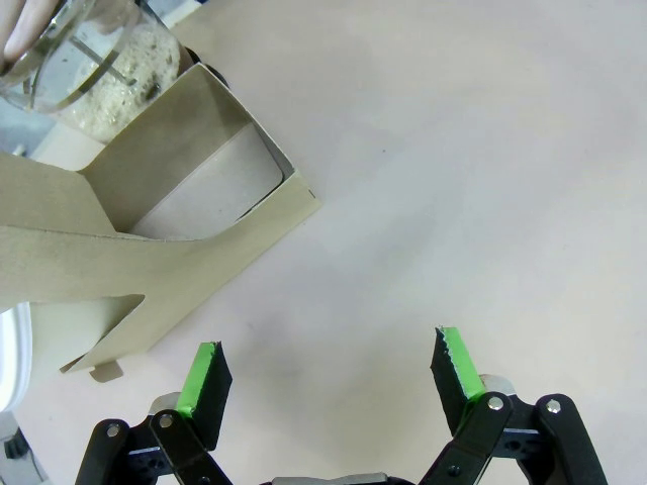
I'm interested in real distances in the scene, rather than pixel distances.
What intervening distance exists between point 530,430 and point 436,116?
21.2 centimetres

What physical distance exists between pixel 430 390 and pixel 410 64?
0.23 meters

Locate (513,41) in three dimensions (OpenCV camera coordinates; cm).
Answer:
(15.2, -16.5, 23.3)

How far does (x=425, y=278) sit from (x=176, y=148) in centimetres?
18.0

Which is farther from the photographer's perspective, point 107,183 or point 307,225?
point 307,225

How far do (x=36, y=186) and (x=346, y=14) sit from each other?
9.93 inches

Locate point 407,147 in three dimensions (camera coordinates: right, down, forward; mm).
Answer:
(58, -69, 239)

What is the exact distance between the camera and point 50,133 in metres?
0.29

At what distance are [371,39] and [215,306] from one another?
23.0cm

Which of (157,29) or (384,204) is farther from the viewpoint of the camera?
(384,204)

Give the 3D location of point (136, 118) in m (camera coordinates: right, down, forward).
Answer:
(-0.098, -0.068, 0.167)

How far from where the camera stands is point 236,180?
0.25 meters

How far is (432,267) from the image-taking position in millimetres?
231

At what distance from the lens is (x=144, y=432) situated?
8.9 cm

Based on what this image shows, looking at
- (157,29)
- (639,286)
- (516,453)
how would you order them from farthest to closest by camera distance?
(639,286), (157,29), (516,453)

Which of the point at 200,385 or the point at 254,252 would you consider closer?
the point at 200,385

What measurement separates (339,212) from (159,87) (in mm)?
140

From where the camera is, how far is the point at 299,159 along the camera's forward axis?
0.25 metres

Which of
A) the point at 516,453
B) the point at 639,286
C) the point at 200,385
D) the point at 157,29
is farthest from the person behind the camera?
the point at 639,286

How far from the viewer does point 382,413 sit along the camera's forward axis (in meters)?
0.23

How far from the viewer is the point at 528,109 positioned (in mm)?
228

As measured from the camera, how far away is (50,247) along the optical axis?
0.10 m

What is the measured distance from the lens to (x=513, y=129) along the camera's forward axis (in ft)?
0.75
